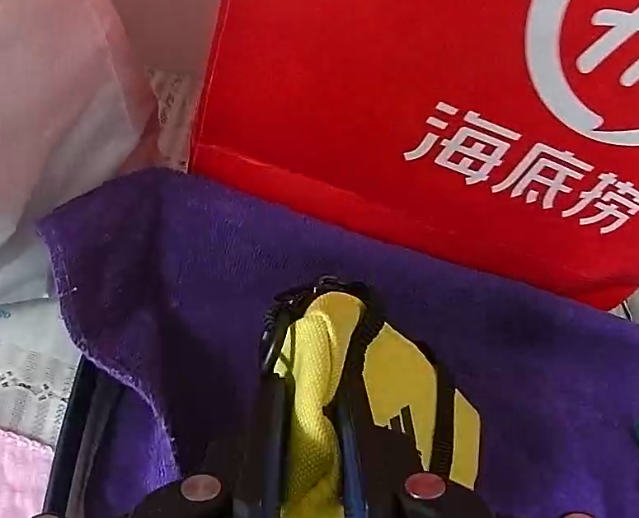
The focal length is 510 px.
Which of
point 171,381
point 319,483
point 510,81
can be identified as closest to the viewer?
point 319,483

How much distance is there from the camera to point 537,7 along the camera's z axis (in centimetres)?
10.9

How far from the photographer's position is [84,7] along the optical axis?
11.6cm

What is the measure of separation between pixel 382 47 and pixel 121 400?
0.409ft

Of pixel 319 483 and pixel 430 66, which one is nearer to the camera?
pixel 319 483

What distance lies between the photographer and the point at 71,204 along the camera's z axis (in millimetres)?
137

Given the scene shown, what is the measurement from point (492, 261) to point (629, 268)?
0.230 feet

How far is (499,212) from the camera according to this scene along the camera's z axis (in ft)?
0.582

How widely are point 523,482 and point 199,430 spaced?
13.8 cm

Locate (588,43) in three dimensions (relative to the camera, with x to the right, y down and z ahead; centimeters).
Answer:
(7.3, -5.8, 11.5)

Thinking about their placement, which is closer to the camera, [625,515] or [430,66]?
[430,66]

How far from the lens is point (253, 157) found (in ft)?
0.560

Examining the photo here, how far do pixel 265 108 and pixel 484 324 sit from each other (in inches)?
4.94

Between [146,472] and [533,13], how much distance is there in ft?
0.530

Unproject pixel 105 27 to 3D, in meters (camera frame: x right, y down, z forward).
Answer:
(-0.063, -0.069, 0.131)

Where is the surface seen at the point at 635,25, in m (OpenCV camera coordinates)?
(0.085, -0.063, 0.107)

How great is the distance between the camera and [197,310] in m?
0.170

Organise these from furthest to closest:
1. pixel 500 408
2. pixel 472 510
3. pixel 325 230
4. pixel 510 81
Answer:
pixel 500 408 → pixel 325 230 → pixel 510 81 → pixel 472 510

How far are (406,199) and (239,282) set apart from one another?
0.214 feet

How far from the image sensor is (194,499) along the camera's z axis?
0.074 meters

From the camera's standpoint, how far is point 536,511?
186mm

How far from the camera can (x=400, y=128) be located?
5.92 inches
